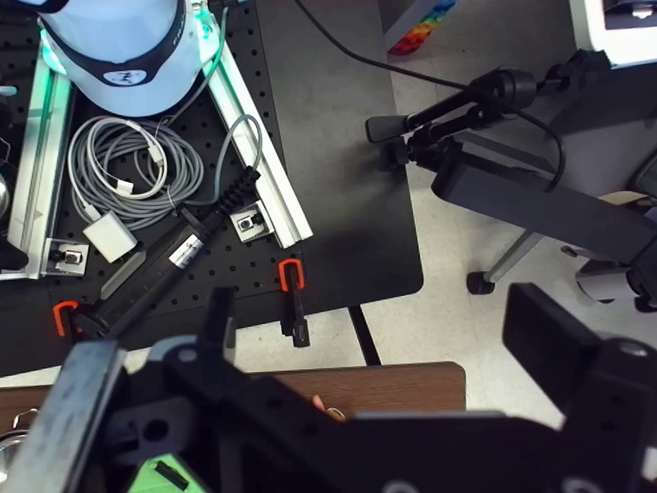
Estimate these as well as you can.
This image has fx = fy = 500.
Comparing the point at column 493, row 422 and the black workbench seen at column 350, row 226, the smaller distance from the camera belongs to the point at column 493, row 422.
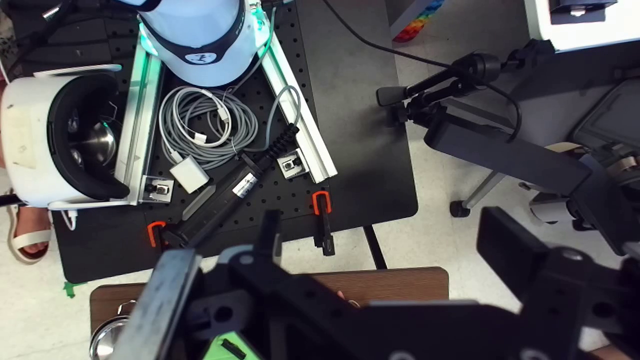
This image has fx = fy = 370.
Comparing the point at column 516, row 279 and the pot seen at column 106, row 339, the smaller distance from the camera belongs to the point at column 516, row 279.
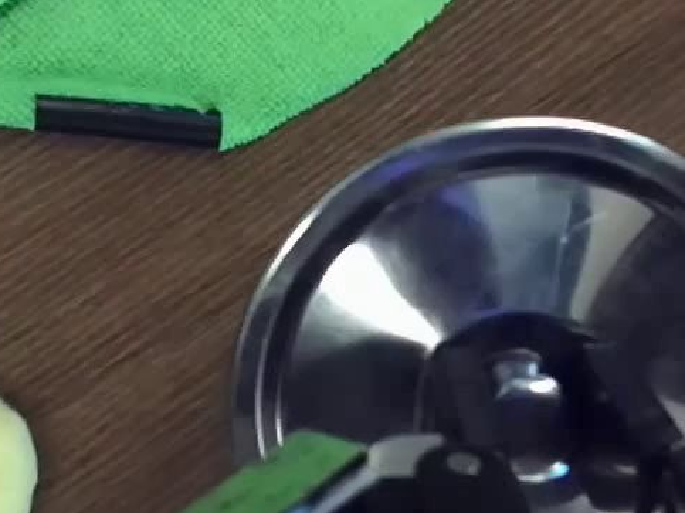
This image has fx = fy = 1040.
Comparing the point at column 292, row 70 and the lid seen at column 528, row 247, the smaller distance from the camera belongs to the lid seen at column 528, row 247.
